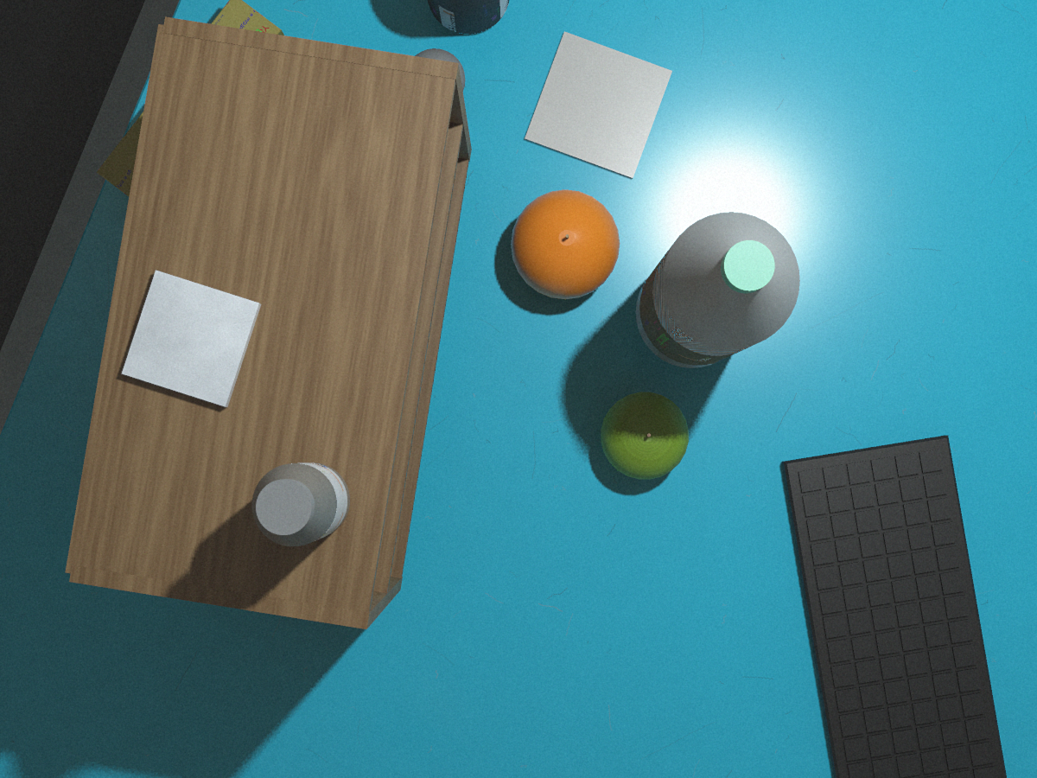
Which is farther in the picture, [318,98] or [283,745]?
[283,745]

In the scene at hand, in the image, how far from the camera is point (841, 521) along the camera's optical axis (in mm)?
1217

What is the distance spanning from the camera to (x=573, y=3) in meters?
1.251

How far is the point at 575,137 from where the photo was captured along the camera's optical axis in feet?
4.078

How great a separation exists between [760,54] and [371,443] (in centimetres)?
50.2

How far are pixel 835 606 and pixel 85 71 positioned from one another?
47.63 inches

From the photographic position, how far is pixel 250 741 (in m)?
1.227

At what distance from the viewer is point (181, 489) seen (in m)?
0.960

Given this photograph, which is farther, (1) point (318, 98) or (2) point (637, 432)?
(2) point (637, 432)

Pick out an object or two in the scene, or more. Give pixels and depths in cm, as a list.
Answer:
- tile (191, 338): 95.6 cm

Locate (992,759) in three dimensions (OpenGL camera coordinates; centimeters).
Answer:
(36.5, -28.5, -121.0)

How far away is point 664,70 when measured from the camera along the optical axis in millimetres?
1245

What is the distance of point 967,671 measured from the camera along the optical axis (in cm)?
121.3

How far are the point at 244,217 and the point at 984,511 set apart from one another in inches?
24.82

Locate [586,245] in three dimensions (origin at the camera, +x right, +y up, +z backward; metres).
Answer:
(0.050, 0.107, -1.168)

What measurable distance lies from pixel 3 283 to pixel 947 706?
50.34 inches

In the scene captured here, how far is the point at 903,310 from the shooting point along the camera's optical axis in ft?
4.072
